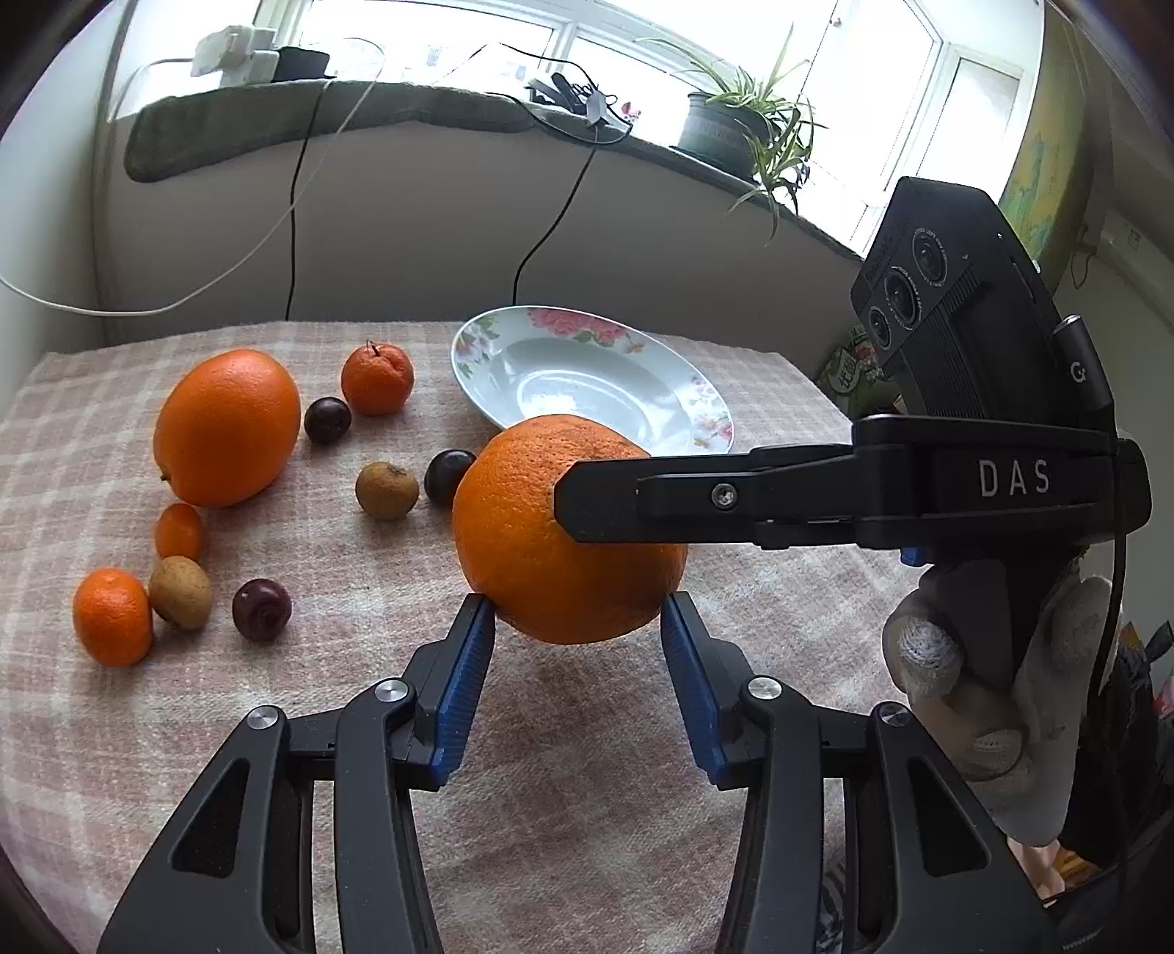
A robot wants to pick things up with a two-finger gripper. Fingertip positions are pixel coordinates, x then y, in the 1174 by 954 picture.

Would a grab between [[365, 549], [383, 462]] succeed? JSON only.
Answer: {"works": true}

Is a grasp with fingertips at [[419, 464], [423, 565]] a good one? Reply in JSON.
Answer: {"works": false, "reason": "slips"}

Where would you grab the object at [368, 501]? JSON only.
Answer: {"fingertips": [[372, 561], [401, 454]]}

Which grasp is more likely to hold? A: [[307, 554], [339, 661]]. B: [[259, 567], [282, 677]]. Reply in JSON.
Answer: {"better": "B", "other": "misses"}

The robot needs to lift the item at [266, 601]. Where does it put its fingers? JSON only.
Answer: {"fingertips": [[258, 575], [277, 667]]}

